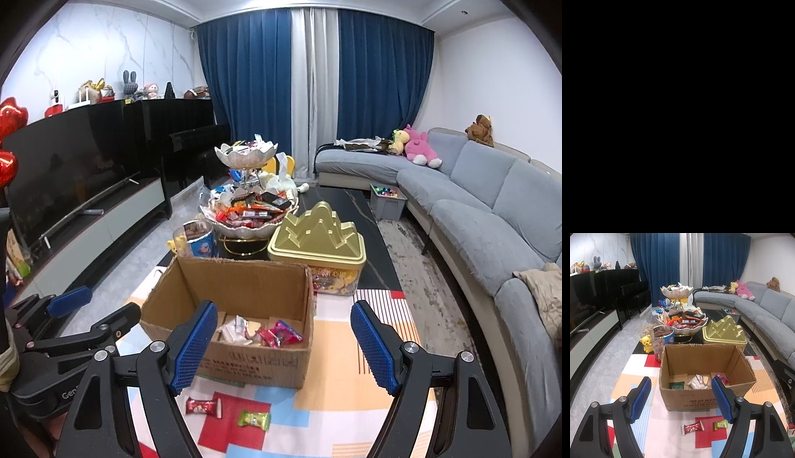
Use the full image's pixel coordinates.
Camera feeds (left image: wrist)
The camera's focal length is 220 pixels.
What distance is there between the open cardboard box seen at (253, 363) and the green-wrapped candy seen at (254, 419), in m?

0.110 m

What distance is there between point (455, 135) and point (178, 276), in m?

2.524 m

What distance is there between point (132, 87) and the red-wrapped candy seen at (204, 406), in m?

2.182 m

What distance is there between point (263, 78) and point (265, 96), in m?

0.239 m

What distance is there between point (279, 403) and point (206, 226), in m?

0.396 m

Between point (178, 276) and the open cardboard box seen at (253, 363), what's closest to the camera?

The open cardboard box seen at (253, 363)

